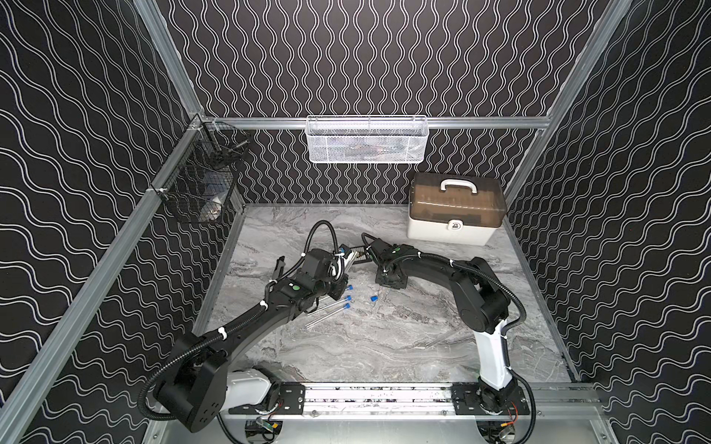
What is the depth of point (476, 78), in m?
0.868
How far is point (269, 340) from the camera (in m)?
0.867
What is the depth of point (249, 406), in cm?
74.3
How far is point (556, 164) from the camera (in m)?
0.939
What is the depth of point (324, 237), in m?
1.134
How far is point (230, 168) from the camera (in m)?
1.111
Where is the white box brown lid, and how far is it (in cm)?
(443, 208), 93.8 cm
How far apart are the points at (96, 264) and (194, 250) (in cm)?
35.4
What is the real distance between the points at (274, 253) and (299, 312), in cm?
50.5
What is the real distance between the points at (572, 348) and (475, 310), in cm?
59.1
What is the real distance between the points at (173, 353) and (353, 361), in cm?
52.2
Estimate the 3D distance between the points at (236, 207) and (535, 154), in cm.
124.3
